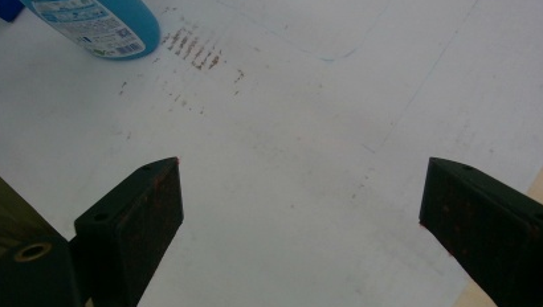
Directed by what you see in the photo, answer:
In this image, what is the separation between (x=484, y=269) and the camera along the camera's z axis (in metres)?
0.07

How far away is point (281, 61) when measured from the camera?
291 millimetres

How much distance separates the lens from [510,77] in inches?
10.12

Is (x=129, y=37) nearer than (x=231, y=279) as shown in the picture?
No

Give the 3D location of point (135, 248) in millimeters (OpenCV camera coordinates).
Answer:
(-33, 23, 70)

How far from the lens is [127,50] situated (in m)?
0.30

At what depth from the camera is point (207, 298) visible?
0.845 feet

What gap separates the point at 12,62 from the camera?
1.113 feet

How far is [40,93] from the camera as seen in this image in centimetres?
32.6

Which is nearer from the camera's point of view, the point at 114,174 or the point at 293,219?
the point at 293,219

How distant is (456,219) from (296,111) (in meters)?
0.21

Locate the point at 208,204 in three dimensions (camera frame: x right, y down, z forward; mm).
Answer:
(-60, 48, 274)

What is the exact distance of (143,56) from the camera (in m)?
0.31

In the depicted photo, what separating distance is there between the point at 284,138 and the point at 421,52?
0.15 metres

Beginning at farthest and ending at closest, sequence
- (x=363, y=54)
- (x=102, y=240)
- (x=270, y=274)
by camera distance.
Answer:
1. (x=363, y=54)
2. (x=270, y=274)
3. (x=102, y=240)

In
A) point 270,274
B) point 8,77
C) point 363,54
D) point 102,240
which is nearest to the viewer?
point 102,240

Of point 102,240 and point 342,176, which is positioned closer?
point 102,240

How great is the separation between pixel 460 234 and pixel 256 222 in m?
0.20

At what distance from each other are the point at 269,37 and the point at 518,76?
0.23 m

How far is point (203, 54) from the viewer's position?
1.001 feet

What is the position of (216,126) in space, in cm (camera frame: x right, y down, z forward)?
(-5.5, -2.7, 28.7)

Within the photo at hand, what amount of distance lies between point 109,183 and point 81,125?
0.07m

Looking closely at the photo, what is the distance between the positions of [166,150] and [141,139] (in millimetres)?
31
